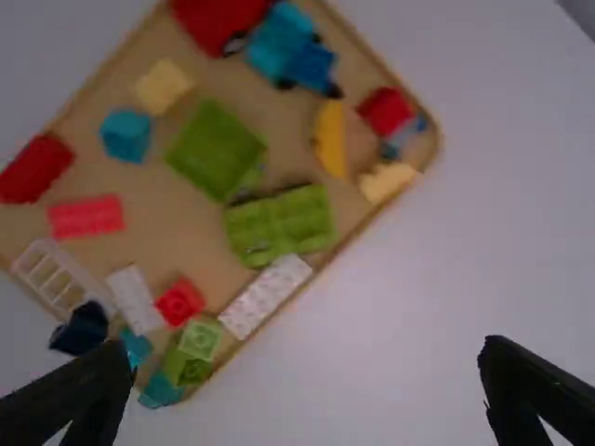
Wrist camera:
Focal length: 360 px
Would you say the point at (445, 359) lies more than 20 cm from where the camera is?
Yes.
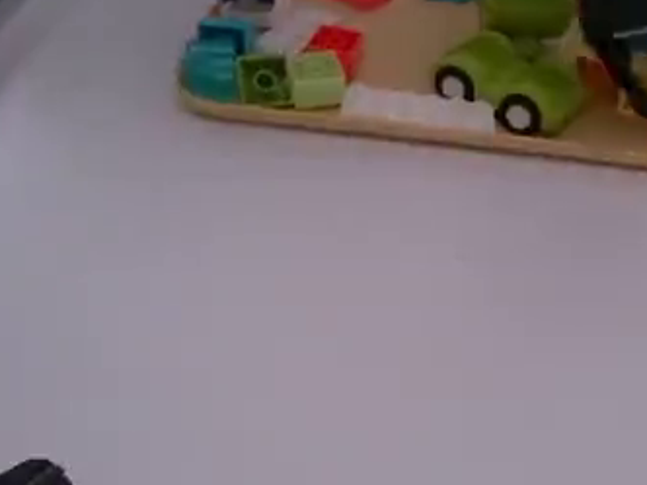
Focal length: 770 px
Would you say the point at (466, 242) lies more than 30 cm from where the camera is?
Yes.
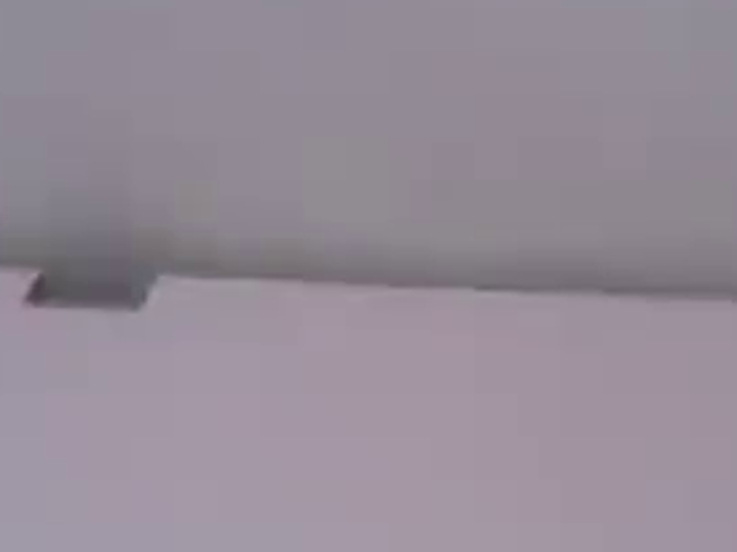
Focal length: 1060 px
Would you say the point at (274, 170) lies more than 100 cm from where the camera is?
No.
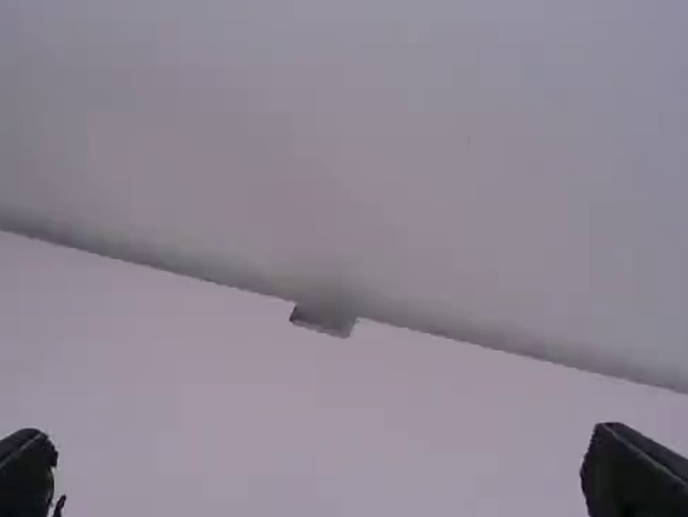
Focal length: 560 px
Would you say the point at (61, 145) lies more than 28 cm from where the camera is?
Yes.
